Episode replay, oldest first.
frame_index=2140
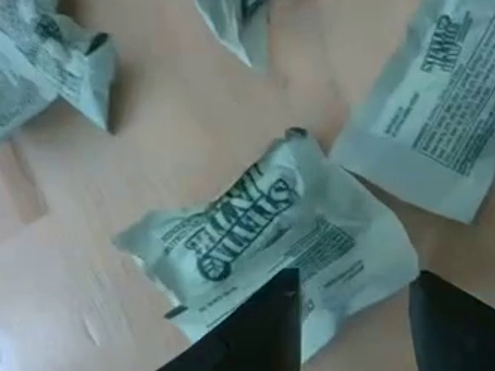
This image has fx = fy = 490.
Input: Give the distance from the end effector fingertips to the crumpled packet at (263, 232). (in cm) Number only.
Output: 2.5
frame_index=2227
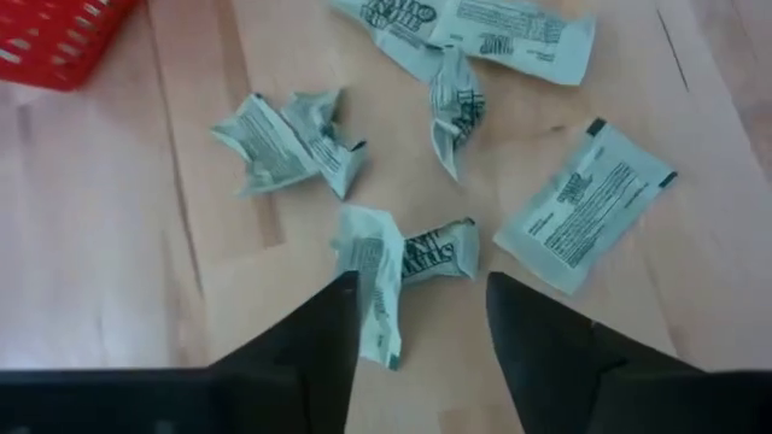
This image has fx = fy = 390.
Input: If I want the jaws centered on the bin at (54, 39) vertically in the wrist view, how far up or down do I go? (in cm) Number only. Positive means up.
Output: +7.2
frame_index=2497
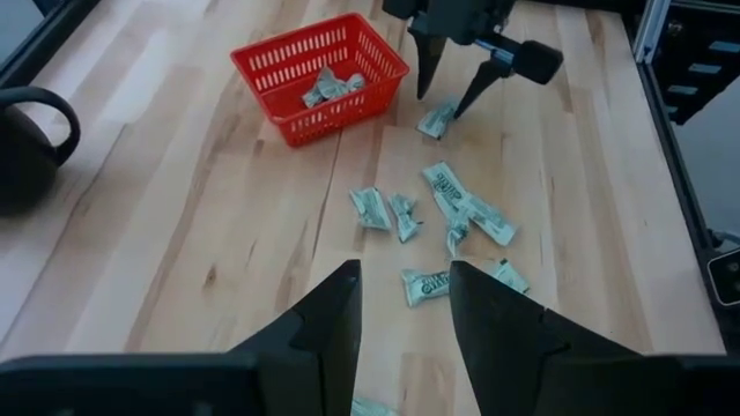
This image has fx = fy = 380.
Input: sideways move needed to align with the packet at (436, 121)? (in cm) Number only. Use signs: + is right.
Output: +5.9
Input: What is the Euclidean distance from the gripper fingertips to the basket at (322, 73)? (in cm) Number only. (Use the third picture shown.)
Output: 36.9
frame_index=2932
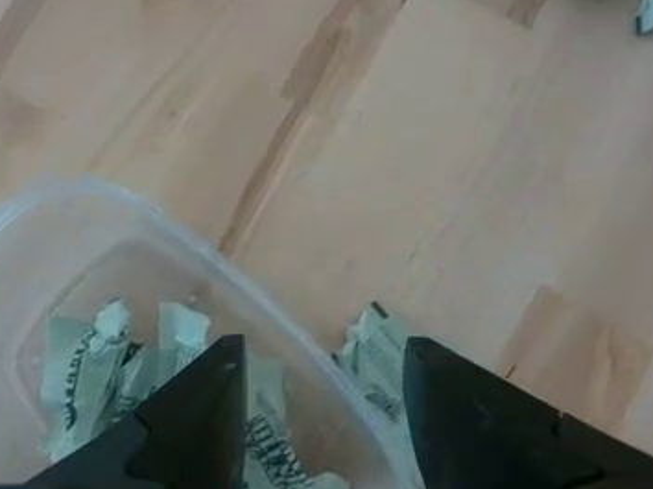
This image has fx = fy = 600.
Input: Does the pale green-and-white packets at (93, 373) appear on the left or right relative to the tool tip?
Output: left
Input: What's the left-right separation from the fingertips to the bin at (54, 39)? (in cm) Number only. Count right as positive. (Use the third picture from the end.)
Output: -15.8
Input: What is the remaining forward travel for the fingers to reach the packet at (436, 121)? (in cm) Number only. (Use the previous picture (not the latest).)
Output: 33.1
